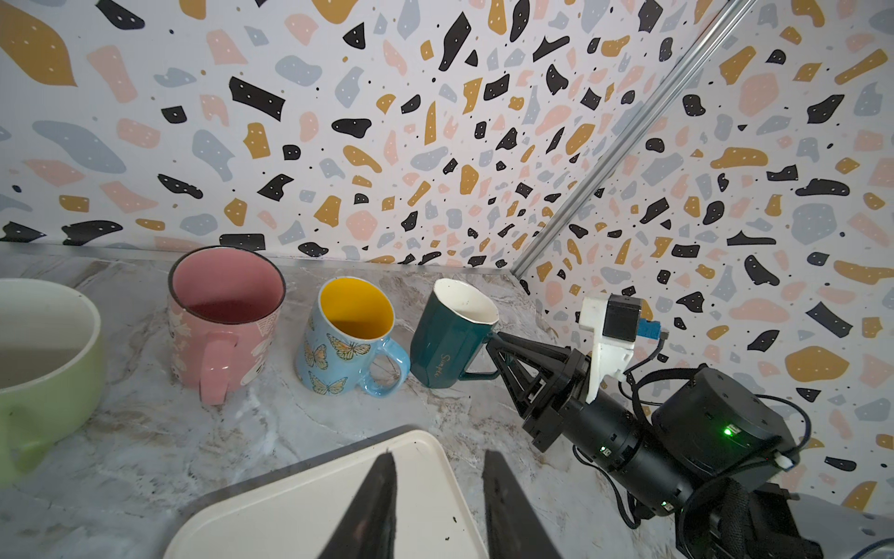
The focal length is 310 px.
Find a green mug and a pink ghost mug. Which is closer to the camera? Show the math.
Green mug: pixel (439, 338), depth ≈ 34.9 cm
Pink ghost mug: pixel (225, 284), depth ≈ 31.4 cm
Comparison: 31.4 < 34.9
Closer: pink ghost mug
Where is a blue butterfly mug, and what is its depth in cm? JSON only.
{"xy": [352, 315], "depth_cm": 38.6}
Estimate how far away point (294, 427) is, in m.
0.342
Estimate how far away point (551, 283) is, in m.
0.842
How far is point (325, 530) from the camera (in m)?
0.296
